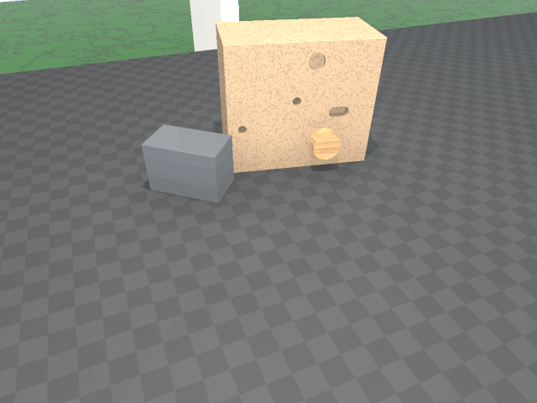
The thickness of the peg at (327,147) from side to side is 1 in.
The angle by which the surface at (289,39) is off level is 2 degrees.
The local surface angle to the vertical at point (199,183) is 0 degrees.
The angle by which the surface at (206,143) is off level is 0 degrees.
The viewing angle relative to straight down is 52 degrees.
